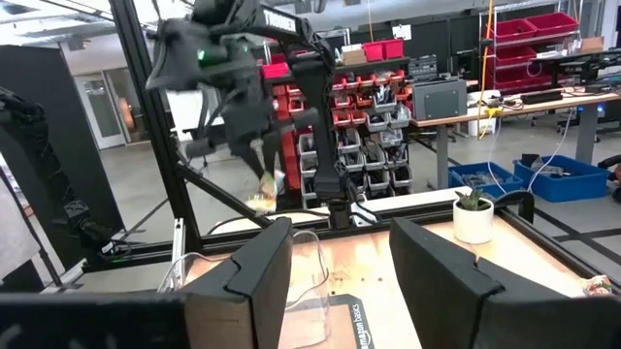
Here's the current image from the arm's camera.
* **closer to camera (the spot at pixel (489,268) vs the spot at pixel (148,179)):** spot at pixel (489,268)
* **depth reading for the spot at pixel (73,235) (metres):** 0.71
* **the spot at pixel (495,62) depth estimate (metres):** 4.27
* **the spot at pixel (495,62) ↔ the spot at pixel (148,179) distance (metres):** 5.13
* **measured depth of the spot at pixel (566,48) (metres):** 3.84
